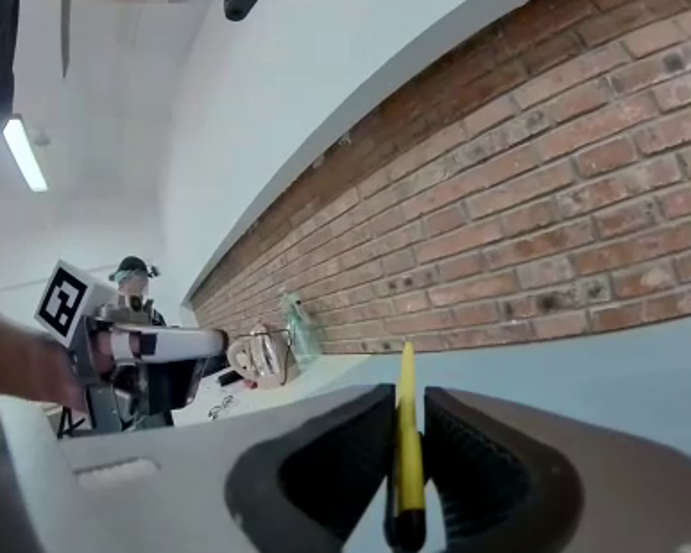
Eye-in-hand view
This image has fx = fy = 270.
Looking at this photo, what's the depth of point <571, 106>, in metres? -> Roughly 0.317 m.
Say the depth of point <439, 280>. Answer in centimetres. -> Roughly 62.5 cm.
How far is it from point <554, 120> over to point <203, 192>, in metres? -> Roughly 1.716 m.
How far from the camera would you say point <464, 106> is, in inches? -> Roughly 18.7 in.
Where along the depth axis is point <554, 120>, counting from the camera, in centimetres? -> Roughly 35.0 cm.
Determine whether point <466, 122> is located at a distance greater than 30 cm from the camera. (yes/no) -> Yes.
